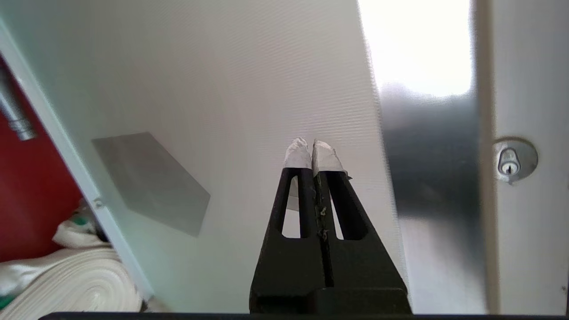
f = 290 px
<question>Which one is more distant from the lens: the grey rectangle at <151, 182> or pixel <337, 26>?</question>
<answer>The grey rectangle at <151, 182>.</answer>
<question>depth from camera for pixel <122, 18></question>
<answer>About 34.7 centimetres.</answer>
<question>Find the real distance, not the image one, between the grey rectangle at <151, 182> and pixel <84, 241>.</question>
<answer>About 23.1 centimetres.</answer>
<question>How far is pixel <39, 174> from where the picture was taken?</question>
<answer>About 58.1 centimetres.</answer>
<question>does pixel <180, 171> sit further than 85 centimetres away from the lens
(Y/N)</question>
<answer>N.</answer>
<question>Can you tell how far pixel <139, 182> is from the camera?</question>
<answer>About 45.2 centimetres.</answer>
